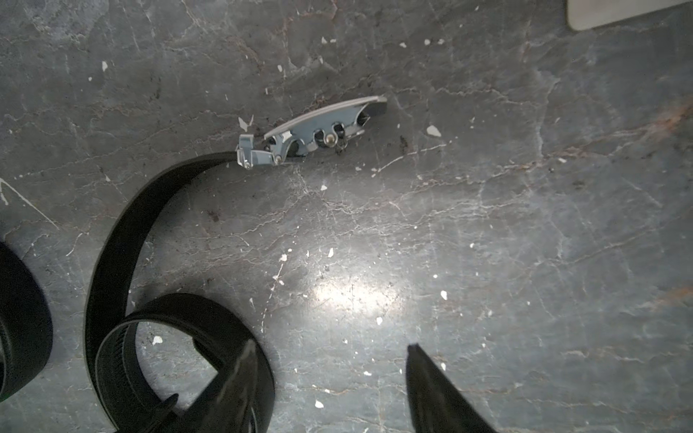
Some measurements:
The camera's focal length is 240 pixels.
In the gripper frame, the vertical correction needed to align with the black belt at <131, 403> is 0.160 m down.
In the pointing direction, the distance still to close between the jaws and the black belt at <131, 403> is 0.067 m.
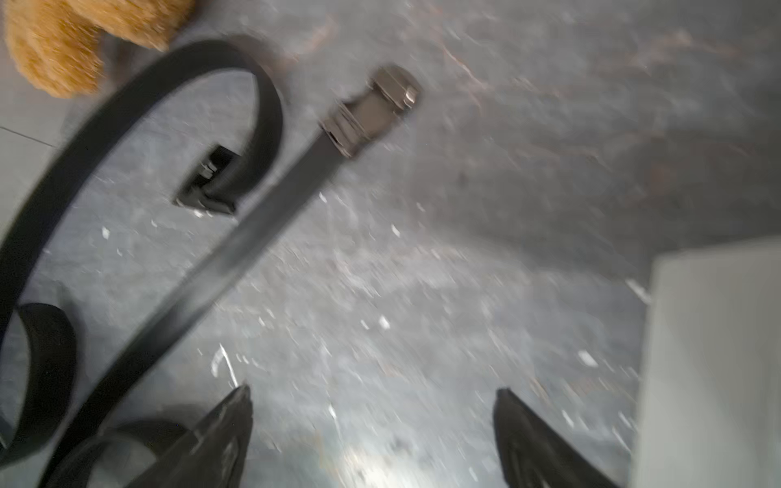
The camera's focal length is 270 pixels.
In the gripper frame, the vertical correction needed to align with the long belt is 0.073 m up.
In the pointing direction, the distance still to close between the jaws and the long belt is 0.190 m.
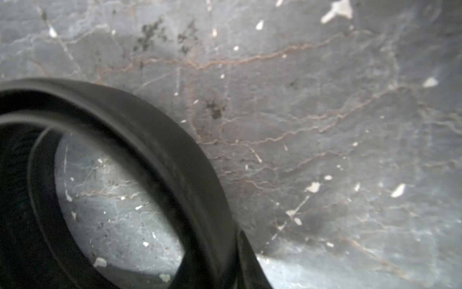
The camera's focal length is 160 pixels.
In the gripper frame, the vertical correction needed to align with the coiled black belt is 0.035 m up.
